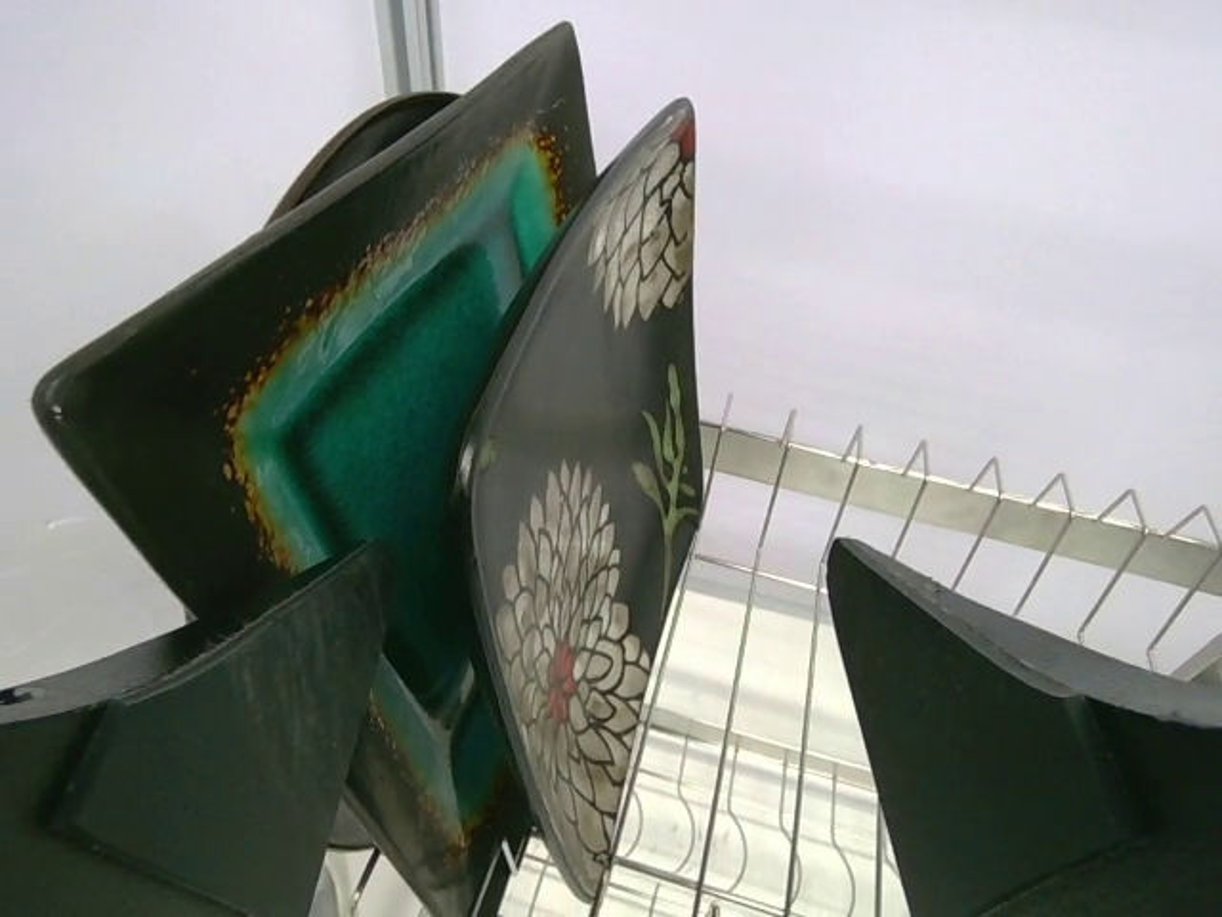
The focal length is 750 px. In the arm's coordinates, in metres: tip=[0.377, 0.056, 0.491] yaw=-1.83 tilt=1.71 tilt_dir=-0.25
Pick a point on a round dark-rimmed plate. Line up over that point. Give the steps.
Round dark-rimmed plate: at (354, 144)
Where the gripper would land: (585, 809)
Gap right in the image ≈ -0.057 m
Gap up in the image ≈ 0.064 m
Image right, in the arm's axes = (cos(yaw), sin(yaw)) = (cos(-1.83), sin(-1.83)) = (-0.256, -0.967)
Image up, in the arm's axes = (-sin(yaw), cos(yaw)) = (0.967, -0.256)
Move = gap right * image right + gap up * image up = -0.057 * (-0.256, -0.967) + 0.064 * (0.967, -0.256) = (0.076, 0.039) m
Target = tip + move = (0.377, 0.056) + (0.076, 0.039) = (0.453, 0.095) m
Distance to move = sqrt(0.076^2 + 0.039^2) = 0.085 m
Lined up already (within 0.02 m)? 0.085 >= 0.02, so no
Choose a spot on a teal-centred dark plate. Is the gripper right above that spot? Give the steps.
Teal-centred dark plate: at (363, 404)
Where the gripper would land: (585, 809)
Gap right in the image ≈ -0.056 m
Gap up in the image ≈ 0.035 m
Image right, in the arm's axes = (cos(yaw), sin(yaw)) = (cos(-1.83), sin(-1.83)) = (-0.256, -0.967)
Image up, in the arm's axes = (-sin(yaw), cos(yaw)) = (0.967, -0.256)
Move = gap right * image right + gap up * image up = -0.056 * (-0.256, -0.967) + 0.035 * (0.967, -0.256) = (0.048, 0.045) m
Target = tip + move = (0.377, 0.056) + (0.048, 0.045) = (0.425, 0.101) m
Distance to move = sqrt(0.048^2 + 0.045^2) = 0.066 m
Lined up (within 0.02 m)? 0.066 >= 0.02, so no
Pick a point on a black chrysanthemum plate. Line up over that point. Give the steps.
Black chrysanthemum plate: at (590, 554)
Where the gripper would land: (585, 809)
Gap right in the image ≈ -0.002 m
Gap up in the image ≈ 0.054 m
Image right, in the arm's axes = (cos(yaw), sin(yaw)) = (cos(-1.83), sin(-1.83)) = (-0.256, -0.967)
Image up, in the arm's axes = (-sin(yaw), cos(yaw)) = (0.967, -0.256)
Move = gap right * image right + gap up * image up = -0.002 * (-0.256, -0.967) + 0.054 * (0.967, -0.256) = (0.053, -0.012) m
Target = tip + move = (0.377, 0.056) + (0.053, -0.012) = (0.430, 0.044) m
Distance to move = sqrt(0.053^2 + (-0.012)^2) = 0.054 m
Lined up already (within 0.02 m)? 0.054 >= 0.02, so no
